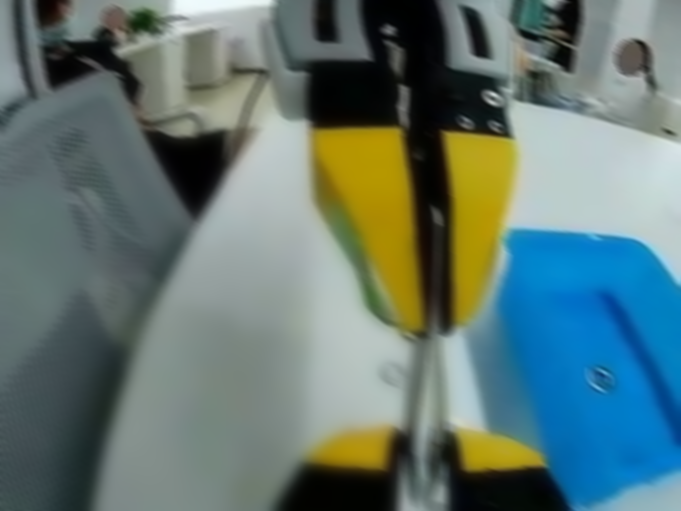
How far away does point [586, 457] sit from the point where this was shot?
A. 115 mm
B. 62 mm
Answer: A. 115 mm
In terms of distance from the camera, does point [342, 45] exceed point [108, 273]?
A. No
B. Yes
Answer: A. No
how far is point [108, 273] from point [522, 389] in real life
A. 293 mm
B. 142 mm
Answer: A. 293 mm
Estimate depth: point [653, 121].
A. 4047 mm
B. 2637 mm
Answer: B. 2637 mm
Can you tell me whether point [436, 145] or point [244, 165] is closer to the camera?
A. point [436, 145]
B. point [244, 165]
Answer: A. point [436, 145]
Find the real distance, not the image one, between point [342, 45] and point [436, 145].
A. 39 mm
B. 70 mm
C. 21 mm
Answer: A. 39 mm
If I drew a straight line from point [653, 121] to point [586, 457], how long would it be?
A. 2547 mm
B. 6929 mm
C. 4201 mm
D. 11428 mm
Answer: C. 4201 mm
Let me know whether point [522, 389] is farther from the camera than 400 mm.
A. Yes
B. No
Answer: B. No
